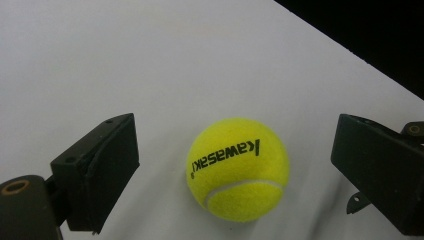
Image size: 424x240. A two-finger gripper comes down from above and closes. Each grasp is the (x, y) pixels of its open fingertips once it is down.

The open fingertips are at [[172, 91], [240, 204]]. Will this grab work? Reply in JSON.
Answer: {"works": false, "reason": "finger_hits_object"}

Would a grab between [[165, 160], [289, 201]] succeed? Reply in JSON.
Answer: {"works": true}

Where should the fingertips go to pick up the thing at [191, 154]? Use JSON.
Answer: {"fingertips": [[201, 116], [267, 235]]}

